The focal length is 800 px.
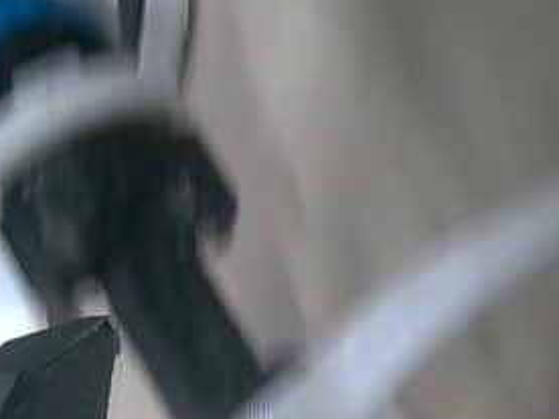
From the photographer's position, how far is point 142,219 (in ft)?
0.65

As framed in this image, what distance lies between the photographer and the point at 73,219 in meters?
0.19

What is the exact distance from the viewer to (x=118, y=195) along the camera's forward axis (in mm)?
196

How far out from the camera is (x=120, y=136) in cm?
19.9

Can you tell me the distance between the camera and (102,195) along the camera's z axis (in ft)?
0.64

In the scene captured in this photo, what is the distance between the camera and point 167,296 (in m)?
0.19
